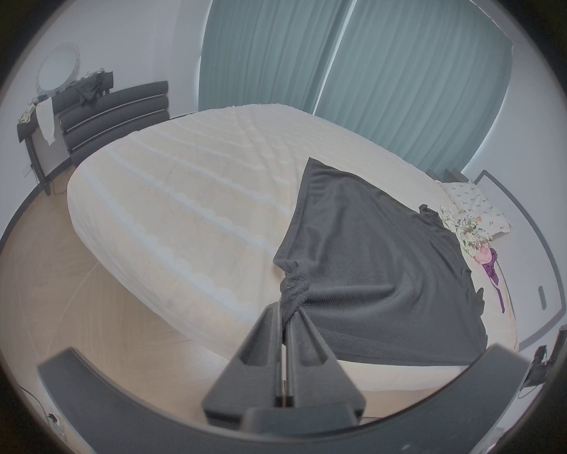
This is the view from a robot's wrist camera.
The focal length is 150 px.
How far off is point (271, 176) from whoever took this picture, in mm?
294 mm
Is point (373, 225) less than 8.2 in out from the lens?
no
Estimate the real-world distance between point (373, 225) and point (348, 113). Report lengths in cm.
154.0 cm
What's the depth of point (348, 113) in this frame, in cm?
122.8 cm
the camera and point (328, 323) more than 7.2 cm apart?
yes
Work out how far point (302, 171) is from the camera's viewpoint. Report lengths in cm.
34.3 cm
